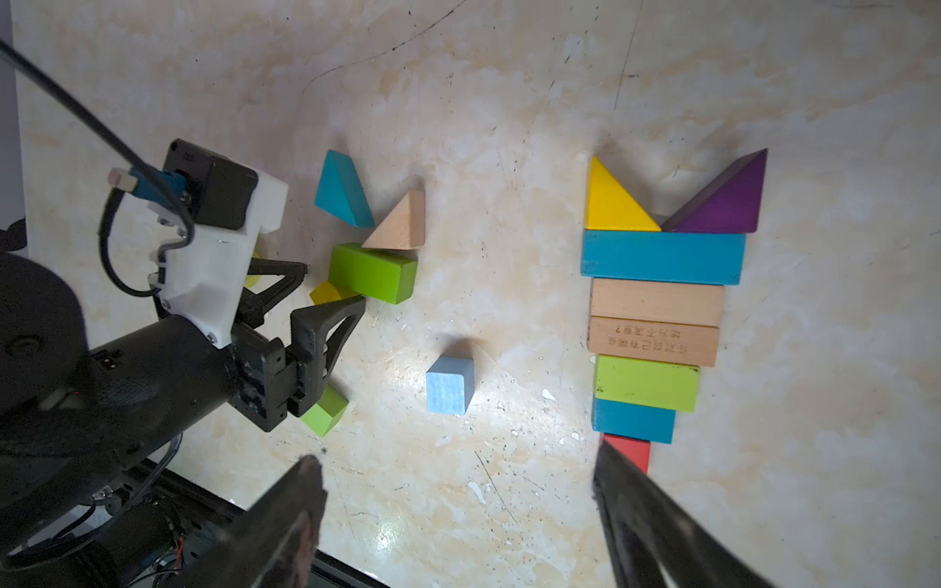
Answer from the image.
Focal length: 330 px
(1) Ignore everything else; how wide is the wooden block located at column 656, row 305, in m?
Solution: 0.024
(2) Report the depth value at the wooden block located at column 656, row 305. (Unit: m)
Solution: 0.214
